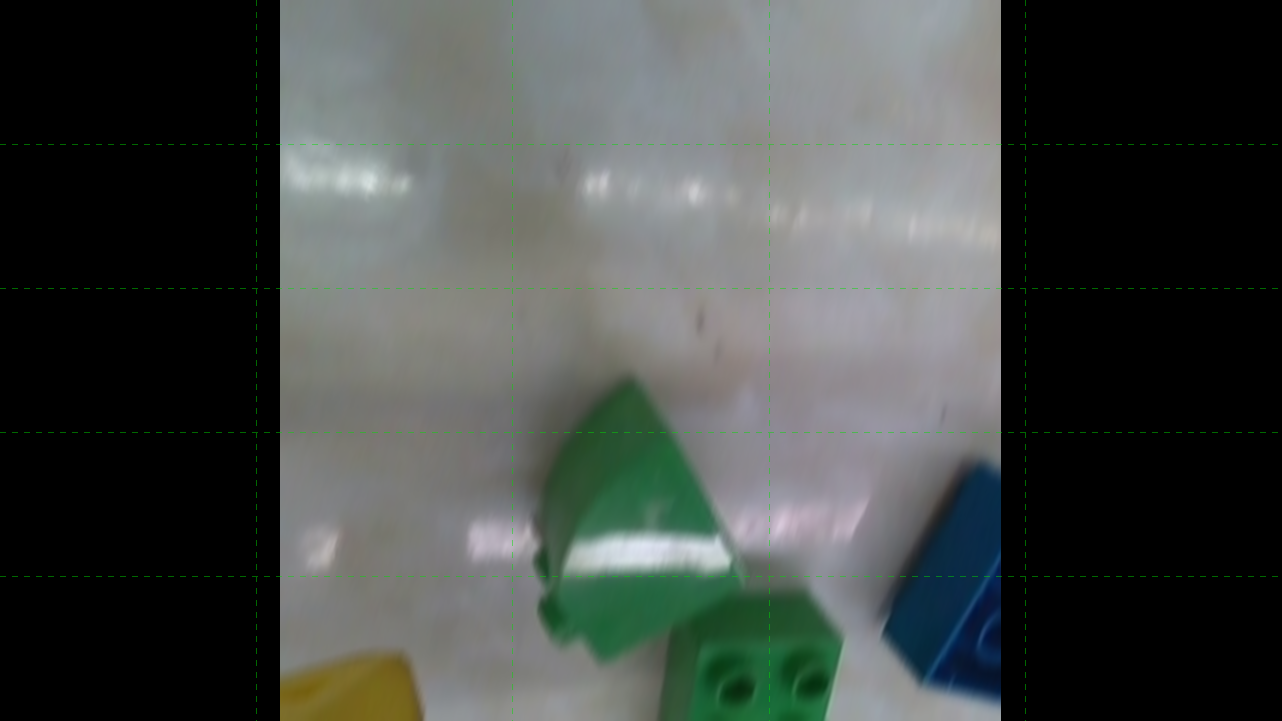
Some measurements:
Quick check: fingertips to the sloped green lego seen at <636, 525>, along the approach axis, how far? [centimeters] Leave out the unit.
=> 3.0
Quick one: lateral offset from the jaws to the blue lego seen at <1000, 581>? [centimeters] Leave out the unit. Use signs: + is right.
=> +5.5
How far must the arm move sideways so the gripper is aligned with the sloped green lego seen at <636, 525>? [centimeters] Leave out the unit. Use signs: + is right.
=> -1.8
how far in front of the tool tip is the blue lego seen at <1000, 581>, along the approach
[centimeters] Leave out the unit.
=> 6.1
